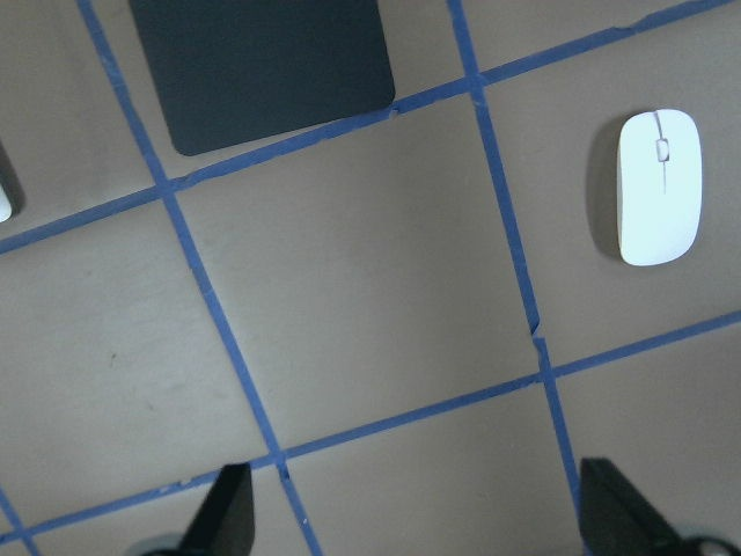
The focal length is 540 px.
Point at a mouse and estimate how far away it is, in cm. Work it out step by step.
Location: (660, 156)
Opposite edges: (659, 109), (659, 263)
Apparent size = 263 - 109 = 154 px
True size: about 11.3 cm
Depth = focal length * true size / apparent size = 540 * 11.3 / 154 = 39.6 cm
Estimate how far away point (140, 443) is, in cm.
45.7
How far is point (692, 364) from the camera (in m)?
0.45
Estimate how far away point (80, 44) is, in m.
0.37
